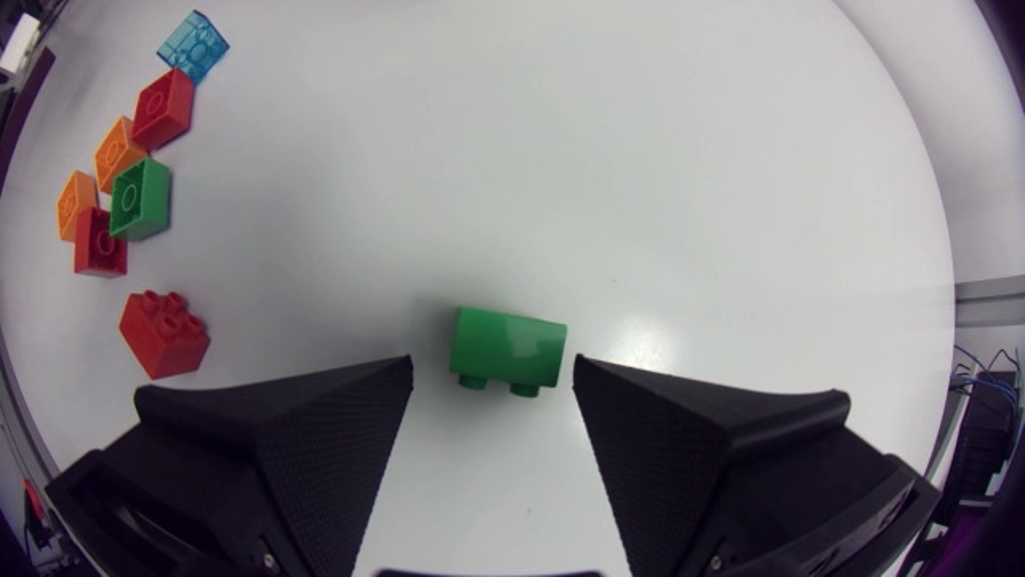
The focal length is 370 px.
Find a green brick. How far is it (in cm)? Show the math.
Pixel: (508, 348)
Endpoints: (450, 344), (561, 361)
Size in pixels = √((561 − 450)² + (361 − 344)²) = 112 px
True size ≈ 3.2 cm
Depth = focal length × true size / size in pixels = 370 × 3.2 / 112 = 10.6 cm
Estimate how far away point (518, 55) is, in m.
0.14
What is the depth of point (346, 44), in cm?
13.8
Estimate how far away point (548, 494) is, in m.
0.13
